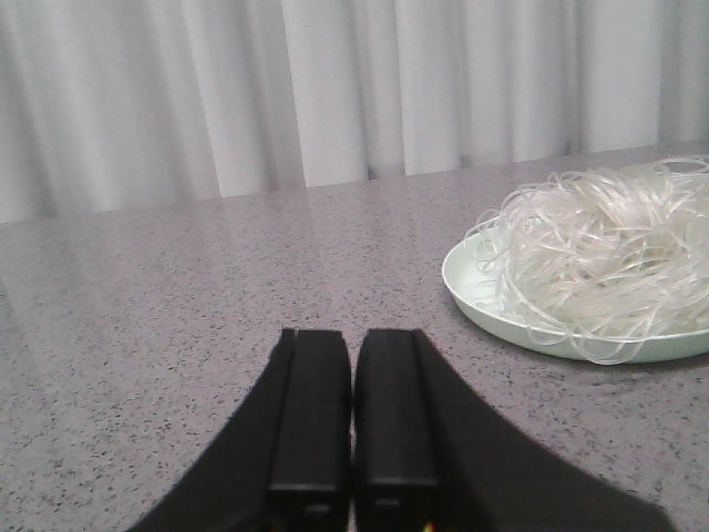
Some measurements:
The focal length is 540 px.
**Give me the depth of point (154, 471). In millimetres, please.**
About 243 millimetres

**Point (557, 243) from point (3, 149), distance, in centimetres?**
About 70.7 centimetres

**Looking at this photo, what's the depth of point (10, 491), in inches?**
About 9.5 inches

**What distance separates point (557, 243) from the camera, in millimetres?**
About 299 millimetres

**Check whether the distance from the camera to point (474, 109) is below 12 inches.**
No

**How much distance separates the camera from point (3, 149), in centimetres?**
About 70.7 centimetres

